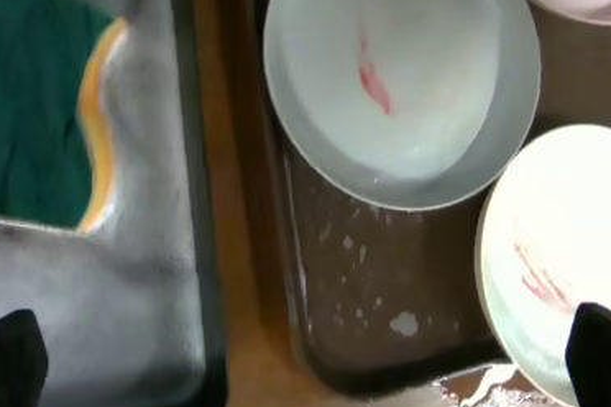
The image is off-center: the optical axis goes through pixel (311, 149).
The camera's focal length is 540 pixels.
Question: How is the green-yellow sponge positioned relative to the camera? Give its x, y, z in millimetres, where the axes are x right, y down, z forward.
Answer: (-131, -24, 255)

